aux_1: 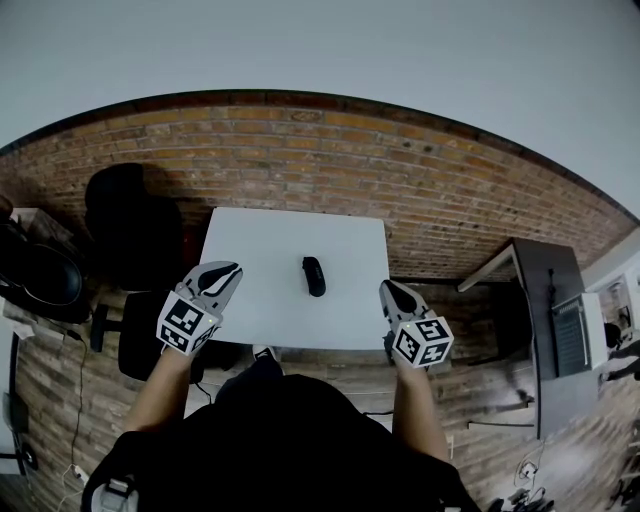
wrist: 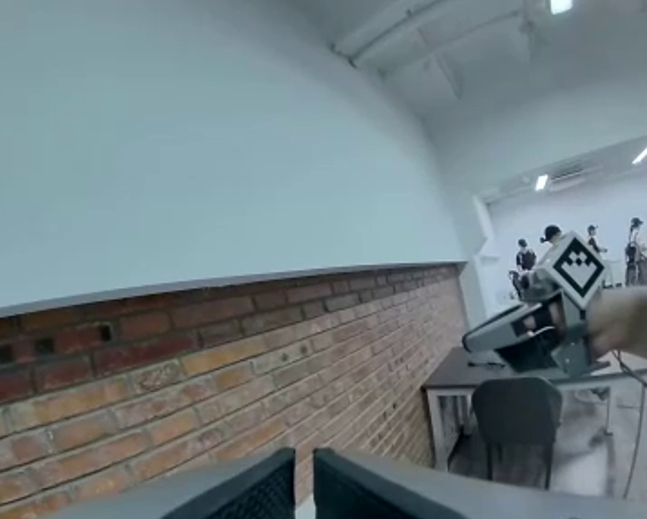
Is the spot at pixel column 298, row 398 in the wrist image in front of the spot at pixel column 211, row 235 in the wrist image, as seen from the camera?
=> nope
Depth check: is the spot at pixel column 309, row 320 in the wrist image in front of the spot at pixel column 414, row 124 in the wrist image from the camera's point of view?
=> yep
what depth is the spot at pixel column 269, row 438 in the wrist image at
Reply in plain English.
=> Approximately 626 millimeters.
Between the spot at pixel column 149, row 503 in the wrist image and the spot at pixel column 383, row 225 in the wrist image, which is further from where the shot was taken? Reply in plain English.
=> The spot at pixel column 383, row 225 in the wrist image, by depth.
